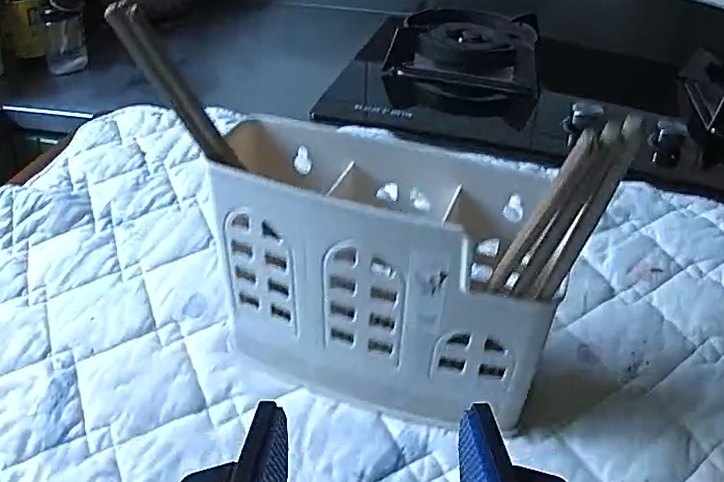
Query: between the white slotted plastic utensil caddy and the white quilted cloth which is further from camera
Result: The white quilted cloth
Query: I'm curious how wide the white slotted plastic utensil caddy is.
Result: 18.6 centimeters
